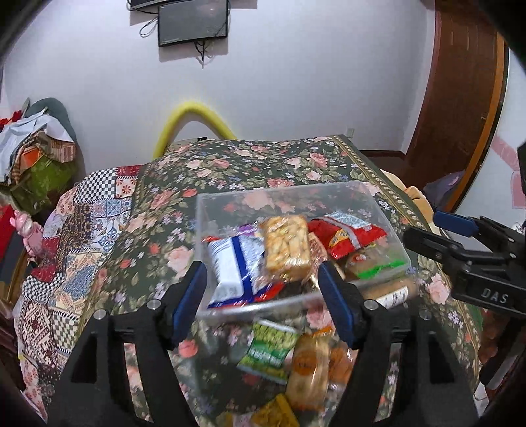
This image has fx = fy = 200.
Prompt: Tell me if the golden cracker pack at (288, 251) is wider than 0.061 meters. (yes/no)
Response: No.

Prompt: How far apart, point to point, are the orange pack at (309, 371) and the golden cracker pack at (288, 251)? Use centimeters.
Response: That's roughly 13.0 centimeters.

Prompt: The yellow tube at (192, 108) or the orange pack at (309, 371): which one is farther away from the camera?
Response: The yellow tube is the more distant one.

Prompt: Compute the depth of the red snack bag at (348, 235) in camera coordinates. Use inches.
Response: That's 9.0 inches.

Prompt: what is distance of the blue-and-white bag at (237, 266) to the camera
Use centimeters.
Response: About 20.3 centimeters from the camera.

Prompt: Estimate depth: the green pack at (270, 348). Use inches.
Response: Estimated at 7.2 inches.

